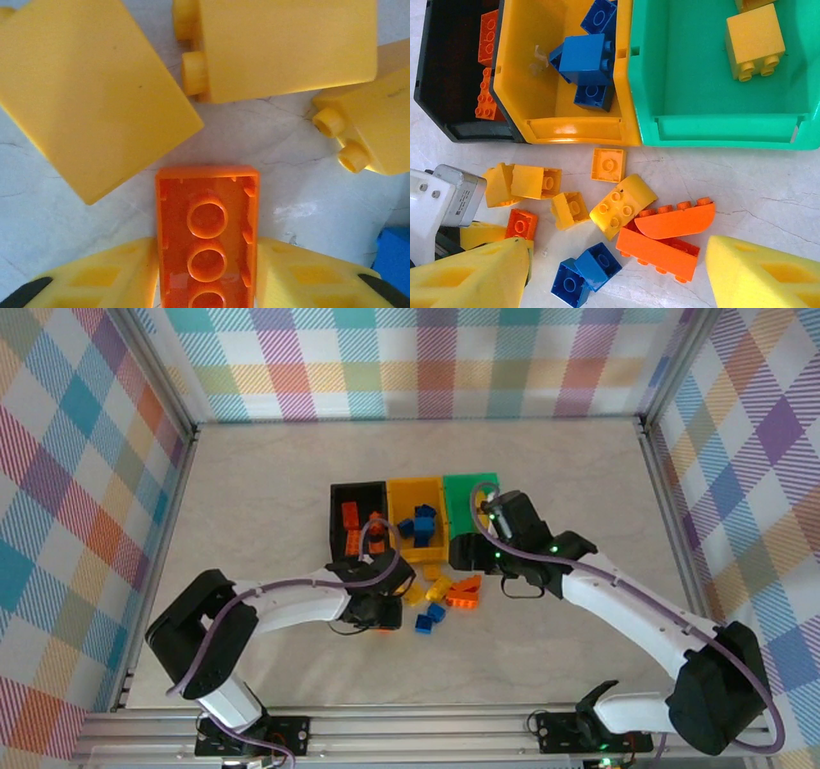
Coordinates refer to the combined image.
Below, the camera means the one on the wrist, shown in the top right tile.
For a straight-on approach to the green container at [718, 128], shift the end effector 0.074 m right and 0.010 m up.
Weighing the yellow lego at [755, 41] against the yellow container at [571, 131], the one closer to the hand is the yellow container.
The separation between the fingertips and the black container at [458, 131] measures 0.279 m.
